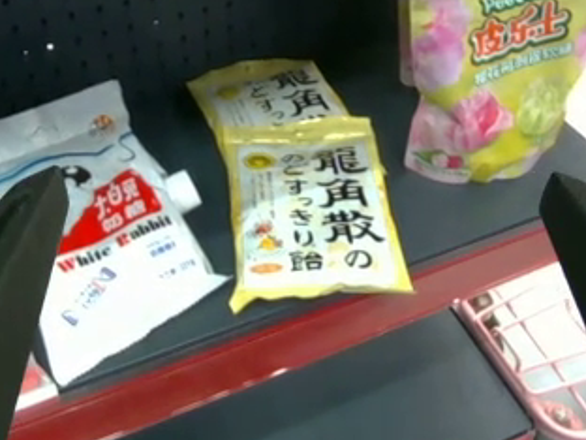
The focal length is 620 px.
The camera sees the yellow bags at (320,209) at a depth of 48.0 centimetres.
The z-distance from the camera to the point at (461,94) is 48.1 centimetres.
The nearer to the camera, of the point at (271,232) and the point at (64,62), is the point at (271,232).
